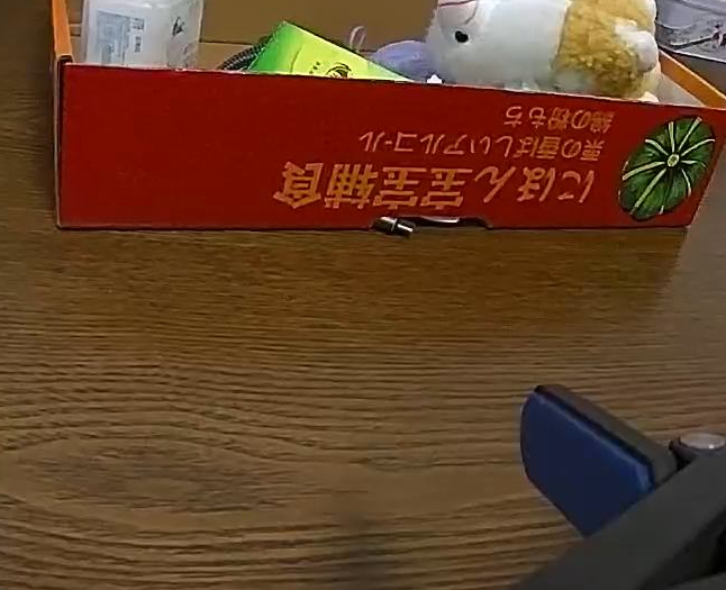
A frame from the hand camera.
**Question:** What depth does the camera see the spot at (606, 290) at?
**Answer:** The depth is 36.4 cm.

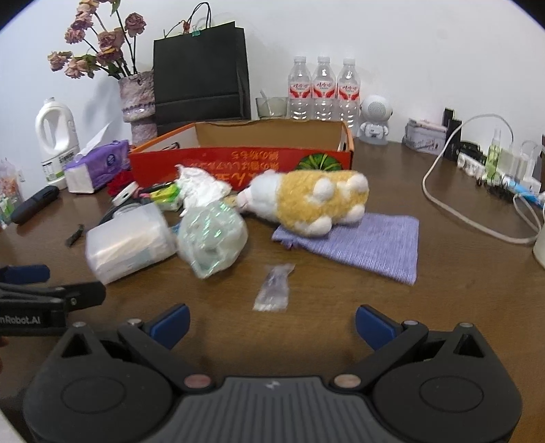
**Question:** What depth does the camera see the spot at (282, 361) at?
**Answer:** The depth is 14.7 cm.

